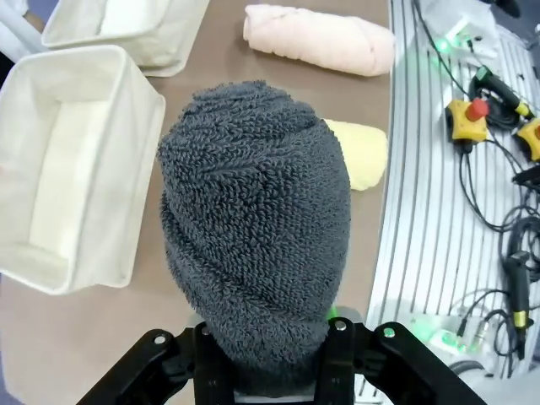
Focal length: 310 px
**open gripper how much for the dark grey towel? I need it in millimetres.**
58 millimeters

